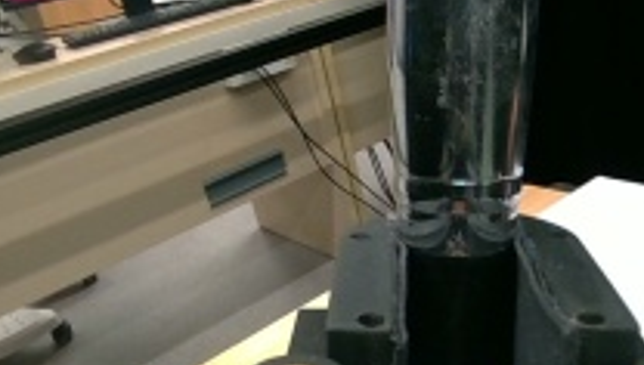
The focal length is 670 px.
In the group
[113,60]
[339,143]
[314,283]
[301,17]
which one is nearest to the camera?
[113,60]

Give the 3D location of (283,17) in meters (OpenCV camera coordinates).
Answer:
(-0.073, -0.329, 1.386)

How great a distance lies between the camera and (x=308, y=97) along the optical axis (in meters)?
1.628

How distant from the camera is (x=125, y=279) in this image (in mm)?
2148

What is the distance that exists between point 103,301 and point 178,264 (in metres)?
0.245

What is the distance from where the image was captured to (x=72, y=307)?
80.88 inches

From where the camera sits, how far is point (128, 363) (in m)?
1.689

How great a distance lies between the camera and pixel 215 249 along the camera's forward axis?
220.4 cm

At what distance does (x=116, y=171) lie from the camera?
1.420 m

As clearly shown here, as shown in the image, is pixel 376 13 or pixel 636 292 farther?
pixel 376 13

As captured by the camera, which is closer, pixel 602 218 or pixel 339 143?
pixel 602 218

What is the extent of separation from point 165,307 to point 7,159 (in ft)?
2.437

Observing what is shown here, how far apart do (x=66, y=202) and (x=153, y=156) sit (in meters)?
0.194

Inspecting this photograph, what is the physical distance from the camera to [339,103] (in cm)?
167.9

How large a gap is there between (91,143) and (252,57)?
1.351ft

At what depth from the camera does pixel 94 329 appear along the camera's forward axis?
74.75 inches

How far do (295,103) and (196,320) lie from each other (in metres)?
0.650

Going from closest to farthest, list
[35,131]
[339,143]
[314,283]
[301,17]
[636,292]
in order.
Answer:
[636,292], [35,131], [301,17], [339,143], [314,283]

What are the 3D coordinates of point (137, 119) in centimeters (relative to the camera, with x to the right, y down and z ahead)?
(-37.0, -12.6, 141.9)

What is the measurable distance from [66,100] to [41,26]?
851 mm

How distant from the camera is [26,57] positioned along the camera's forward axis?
55.25 inches

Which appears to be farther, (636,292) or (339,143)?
(339,143)

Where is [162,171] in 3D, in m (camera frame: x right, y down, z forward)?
(-0.336, -0.020, 1.476)
